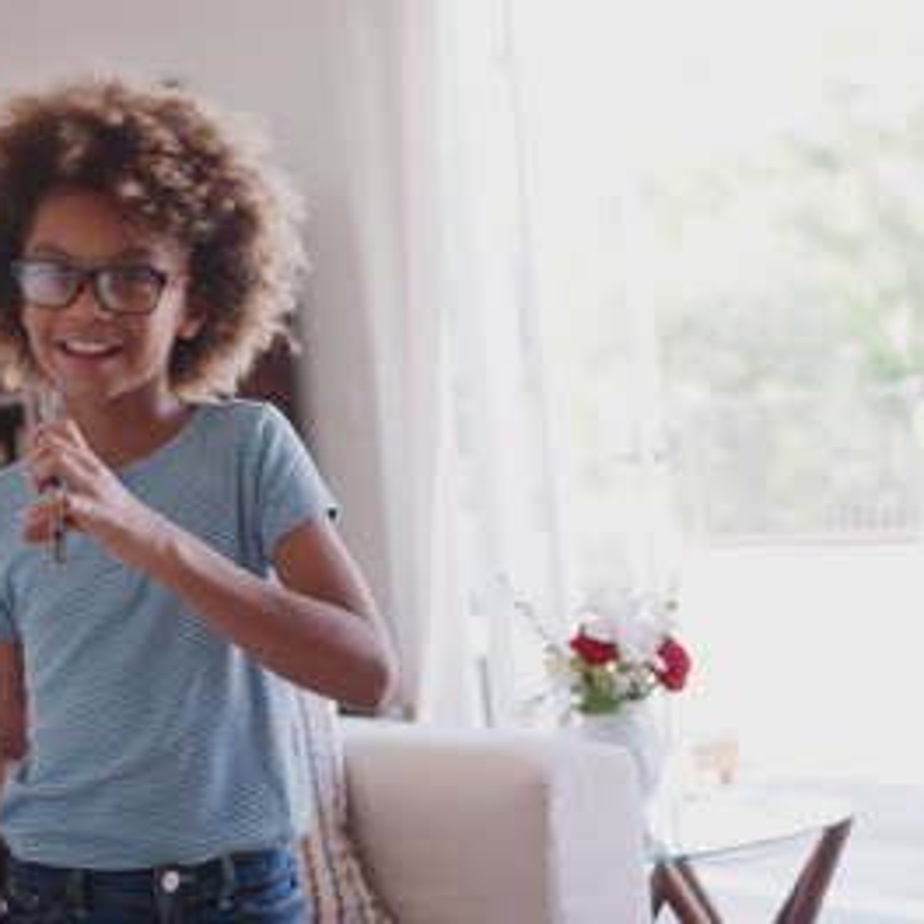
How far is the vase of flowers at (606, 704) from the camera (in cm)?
269.9
